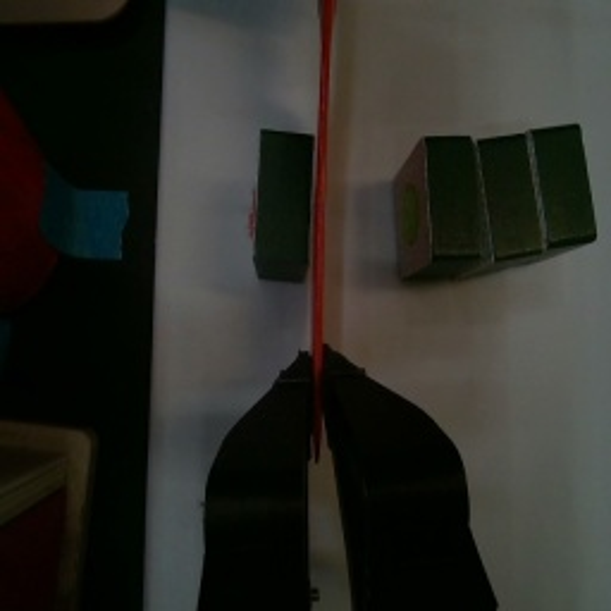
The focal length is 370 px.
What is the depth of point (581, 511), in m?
0.15
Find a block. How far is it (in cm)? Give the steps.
Position in the image: (285, 158)
Edges: (256, 204), (308, 206)
Size in the image = sqrt((308 - 256)**2 + (206 - 204)**2) = 52 px
Actual size ~ 1.6 cm
Distance = focal length * actual size / size in the image = 370 * 1.6 / 52 = 11.4 cm
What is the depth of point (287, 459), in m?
0.08
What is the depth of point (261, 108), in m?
0.15
